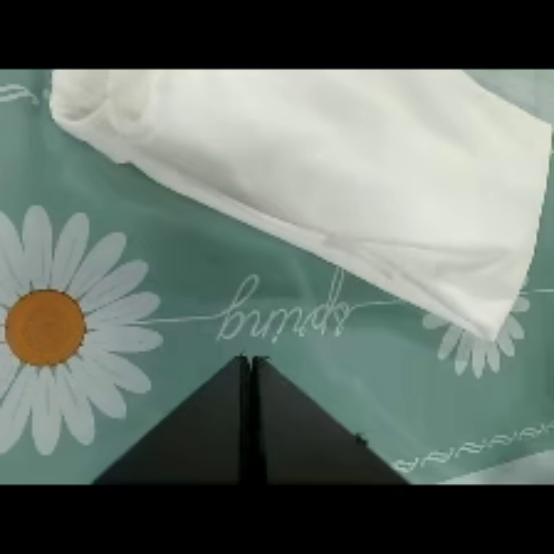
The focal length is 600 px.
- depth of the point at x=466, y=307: 41.2 centimeters.
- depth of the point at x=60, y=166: 30.2 centimeters.
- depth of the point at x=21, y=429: 28.8 centimeters.
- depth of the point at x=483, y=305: 41.6 centimeters.
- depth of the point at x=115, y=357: 31.2 centimeters.
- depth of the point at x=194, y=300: 33.7 centimeters.
